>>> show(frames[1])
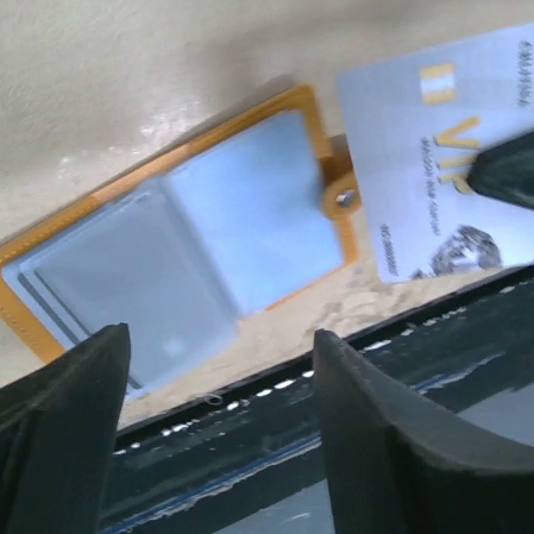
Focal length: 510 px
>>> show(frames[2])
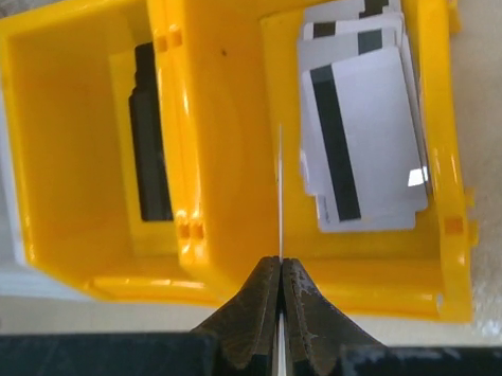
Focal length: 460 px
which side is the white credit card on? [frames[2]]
right
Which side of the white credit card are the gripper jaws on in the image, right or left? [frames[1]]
left
